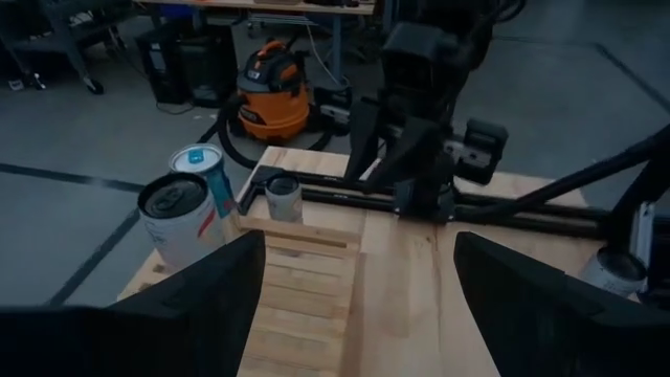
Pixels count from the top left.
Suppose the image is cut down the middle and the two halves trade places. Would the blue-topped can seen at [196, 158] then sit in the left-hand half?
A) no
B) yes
A) no
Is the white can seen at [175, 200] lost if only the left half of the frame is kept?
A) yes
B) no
B) no
